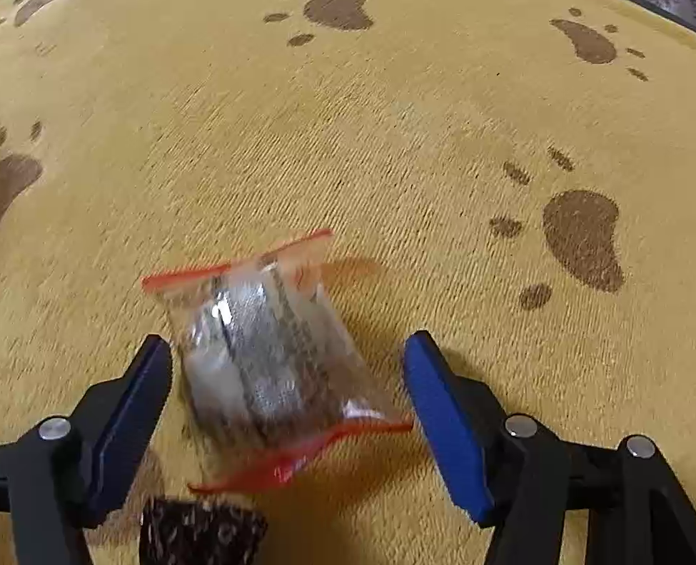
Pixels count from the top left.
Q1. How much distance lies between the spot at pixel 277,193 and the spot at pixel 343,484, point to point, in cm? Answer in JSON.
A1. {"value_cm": 10.0}

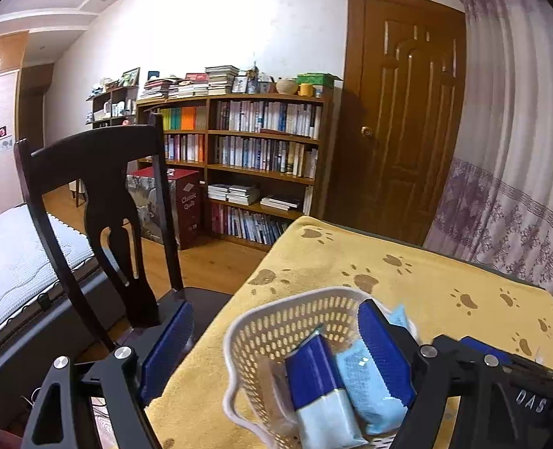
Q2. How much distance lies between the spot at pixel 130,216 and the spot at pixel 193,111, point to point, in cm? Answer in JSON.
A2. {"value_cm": 144.3}

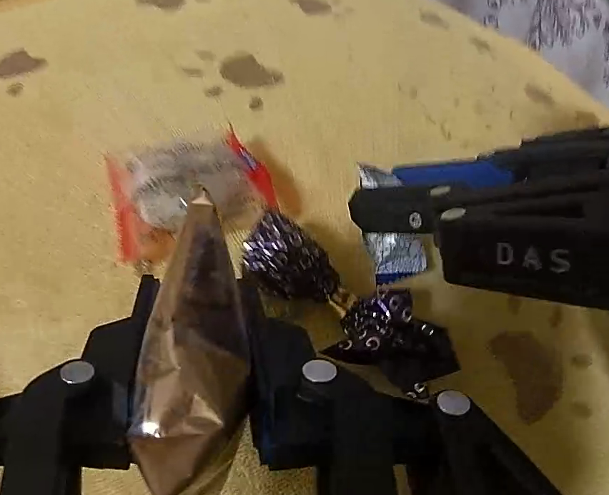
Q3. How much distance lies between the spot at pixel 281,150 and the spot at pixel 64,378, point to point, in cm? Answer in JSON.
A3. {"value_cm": 18.0}

